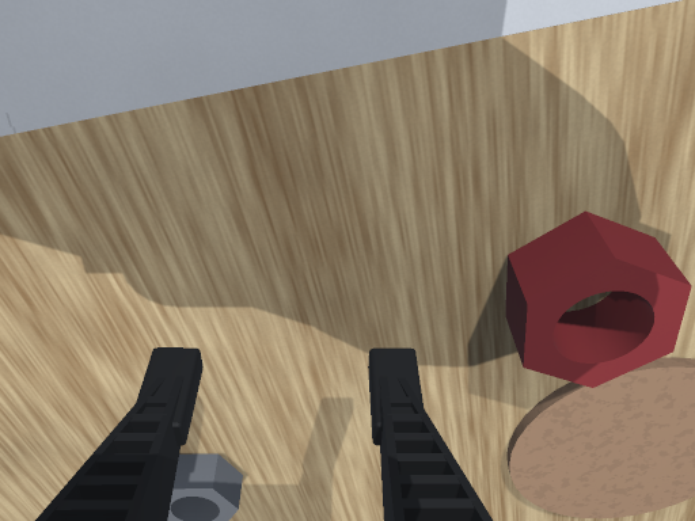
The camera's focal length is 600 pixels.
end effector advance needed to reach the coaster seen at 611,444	29 mm
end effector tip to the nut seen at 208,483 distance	90 mm
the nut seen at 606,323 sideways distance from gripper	Right by 85 mm
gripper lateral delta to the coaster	Right by 104 mm
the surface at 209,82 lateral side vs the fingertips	Left
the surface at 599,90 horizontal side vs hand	Right
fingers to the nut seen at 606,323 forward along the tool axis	26 mm
